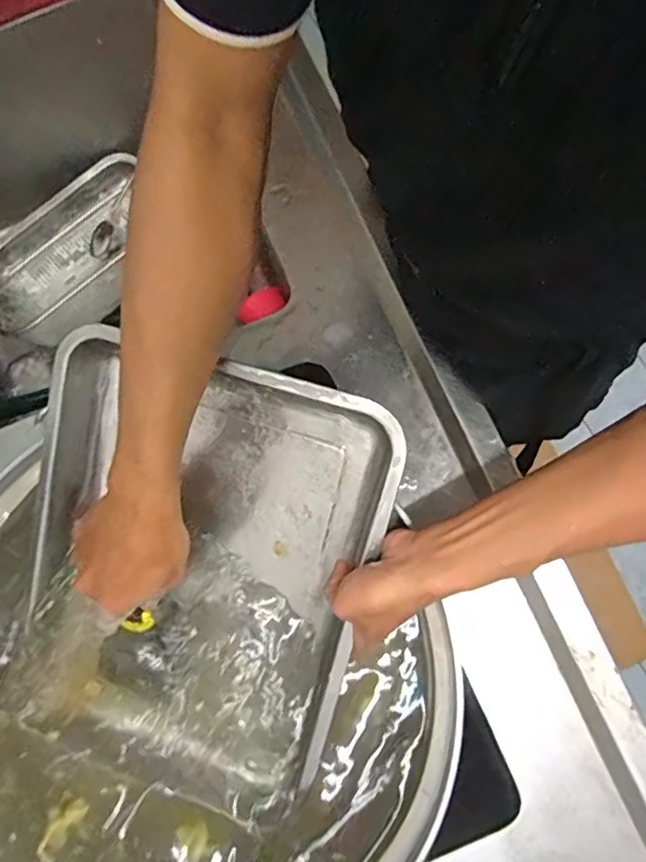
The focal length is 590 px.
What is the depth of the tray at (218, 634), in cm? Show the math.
Edges: (247, 364), (127, 777)
True size ≈ 35.7 cm
Apparent size = √((247 - 127)² + (777 - 364)²) = 430 px
Distance from the camera = focal length · true size / apparent size = 590 · 35.7 / 430 = 49.0 cm
